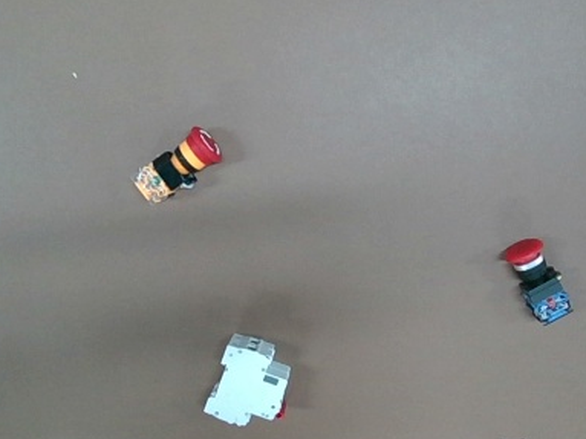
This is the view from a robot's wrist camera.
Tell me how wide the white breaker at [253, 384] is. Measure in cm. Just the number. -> 6.0
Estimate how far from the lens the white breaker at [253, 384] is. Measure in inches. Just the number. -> 22.2
